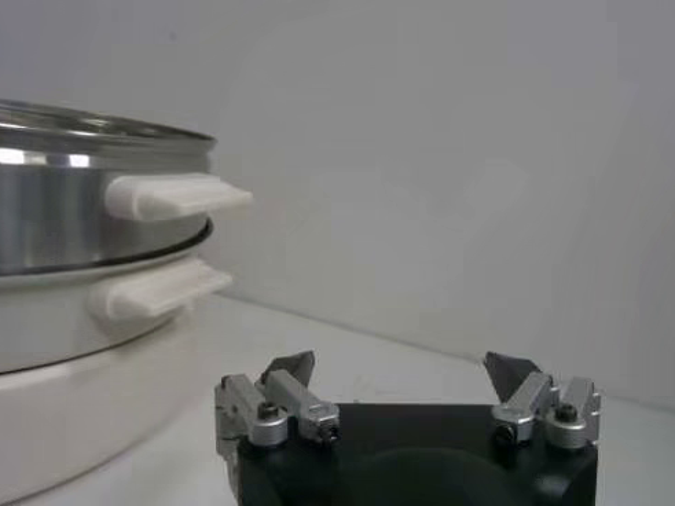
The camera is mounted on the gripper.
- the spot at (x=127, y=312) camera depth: 268 mm
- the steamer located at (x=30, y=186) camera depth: 238 mm
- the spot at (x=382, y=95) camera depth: 532 mm
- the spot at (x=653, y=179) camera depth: 443 mm
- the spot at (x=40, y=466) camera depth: 285 mm
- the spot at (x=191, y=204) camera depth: 267 mm
